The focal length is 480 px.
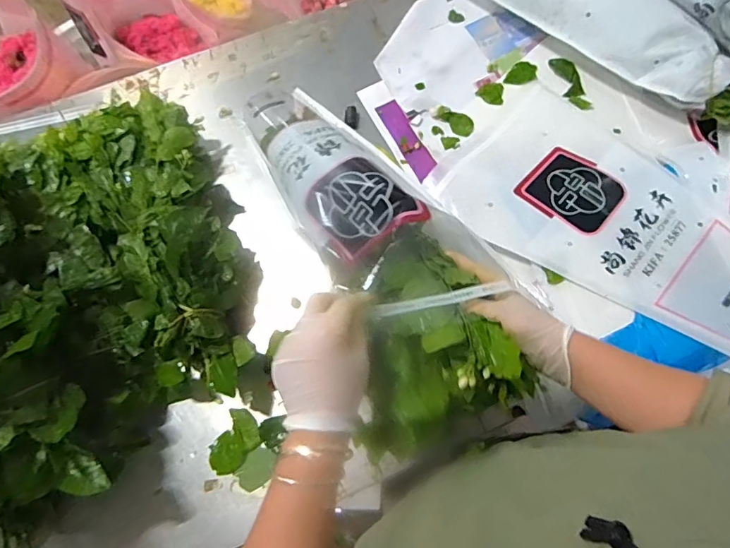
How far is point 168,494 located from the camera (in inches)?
25.03

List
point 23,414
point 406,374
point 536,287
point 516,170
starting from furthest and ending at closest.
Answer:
point 516,170, point 536,287, point 23,414, point 406,374

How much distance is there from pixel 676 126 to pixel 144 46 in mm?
1069

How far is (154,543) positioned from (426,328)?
0.450 metres

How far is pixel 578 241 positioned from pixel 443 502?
0.446 meters

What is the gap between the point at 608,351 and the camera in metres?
0.434

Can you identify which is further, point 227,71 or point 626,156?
point 227,71

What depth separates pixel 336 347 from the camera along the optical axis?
394 mm

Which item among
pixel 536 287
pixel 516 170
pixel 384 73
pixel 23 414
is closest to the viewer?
pixel 23 414

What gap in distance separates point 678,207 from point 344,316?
20.40 inches

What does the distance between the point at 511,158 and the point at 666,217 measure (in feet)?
0.778

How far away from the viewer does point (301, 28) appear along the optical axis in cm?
85.7

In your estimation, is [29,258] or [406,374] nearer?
[406,374]

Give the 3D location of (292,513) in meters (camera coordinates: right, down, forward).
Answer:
(-0.051, 0.173, 0.353)

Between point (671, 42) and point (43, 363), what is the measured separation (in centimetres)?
93.3

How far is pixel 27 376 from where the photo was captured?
1.852 ft

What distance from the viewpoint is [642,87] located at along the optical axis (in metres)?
0.702

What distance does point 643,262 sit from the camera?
61.3 cm

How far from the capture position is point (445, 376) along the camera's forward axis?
44.7 centimetres

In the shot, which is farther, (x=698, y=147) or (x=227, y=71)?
(x=227, y=71)

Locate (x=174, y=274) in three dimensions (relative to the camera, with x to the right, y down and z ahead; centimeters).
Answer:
(-24.0, 0.0, 63.6)

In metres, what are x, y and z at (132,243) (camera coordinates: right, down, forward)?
(-0.297, -0.040, 0.651)

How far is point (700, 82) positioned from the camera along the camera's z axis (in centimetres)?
65.0
